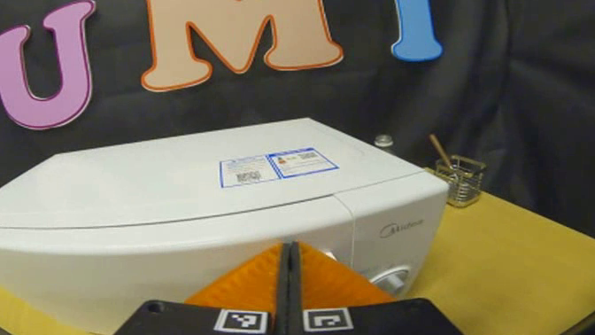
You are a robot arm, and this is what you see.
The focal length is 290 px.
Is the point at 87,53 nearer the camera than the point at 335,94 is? yes
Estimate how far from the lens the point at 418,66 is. That's 22.2 inches.
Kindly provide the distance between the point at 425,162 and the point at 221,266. About 24.8 inches, straight-line.
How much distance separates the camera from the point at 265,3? Roughly 16.2 inches from the viewpoint.
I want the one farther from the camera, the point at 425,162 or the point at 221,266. Looks like the point at 425,162.
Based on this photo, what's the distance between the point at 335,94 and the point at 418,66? Estimated: 9.0 inches.
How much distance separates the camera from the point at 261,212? 6.6 inches.
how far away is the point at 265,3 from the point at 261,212 Roughly 17.0 inches in a straight line.
